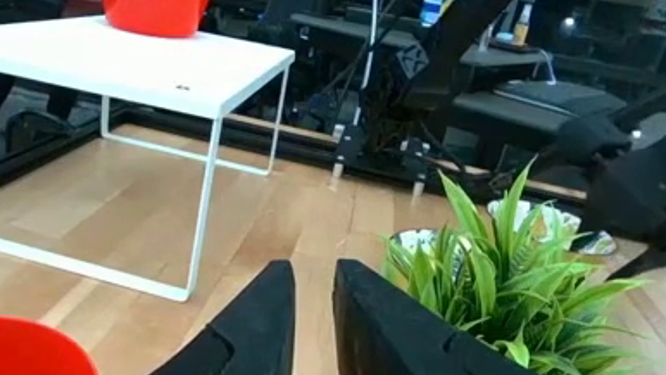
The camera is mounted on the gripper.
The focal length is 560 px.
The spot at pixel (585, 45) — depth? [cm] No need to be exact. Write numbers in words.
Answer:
Three hundred thirty-four centimetres.
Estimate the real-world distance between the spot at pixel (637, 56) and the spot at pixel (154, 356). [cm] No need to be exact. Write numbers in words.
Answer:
Three hundred fifty-nine centimetres.
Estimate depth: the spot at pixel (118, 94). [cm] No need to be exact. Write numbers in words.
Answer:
Thirty-six centimetres.
